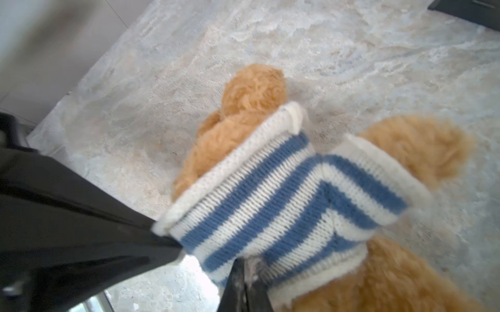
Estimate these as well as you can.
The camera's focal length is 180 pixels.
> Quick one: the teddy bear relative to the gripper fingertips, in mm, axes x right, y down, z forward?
15, -36, -9
